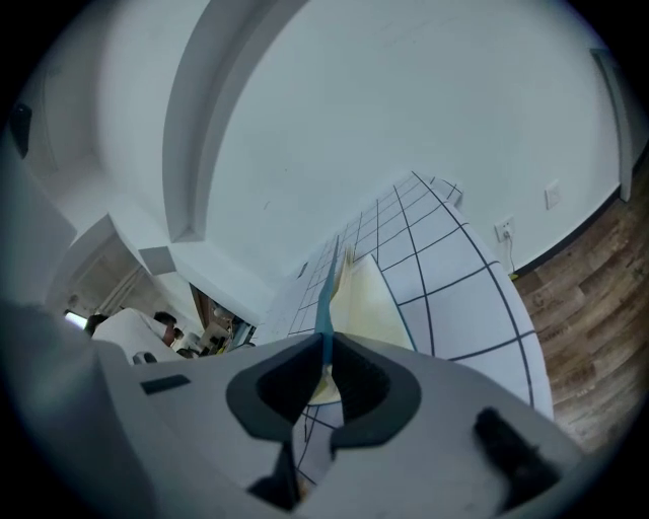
- Say the depth of the cream pages at (366, 303).
- Around 19.9 cm.
- Which object, the squared sheet at (446, 273) or the spot at (297, 313), has more distance to the camera?
- The spot at (297, 313) lies farther out.
- Please tell me the depth of the spot at (418, 287) as seen from the camera.
- Somewhere near 15.7 cm.
- Say how much deeper the spot at (224, 320) sits than the spot at (421, 184).
- 143.0 cm farther.
- How far into the scene is the spot at (223, 131), counting from the camera?
- About 39.6 cm from the camera.
- depth from camera for the spot at (297, 285)
- Maybe 55.3 cm.
